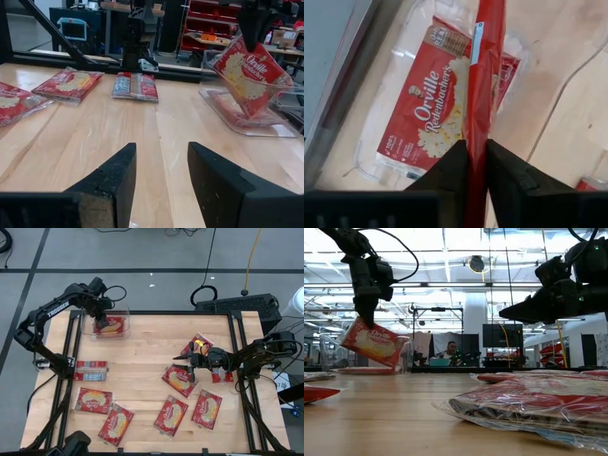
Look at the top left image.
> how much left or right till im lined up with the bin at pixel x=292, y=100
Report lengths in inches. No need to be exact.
Around 10 inches right.
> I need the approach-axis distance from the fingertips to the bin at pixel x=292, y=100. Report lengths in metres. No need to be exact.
0.25 metres along the approach axis.
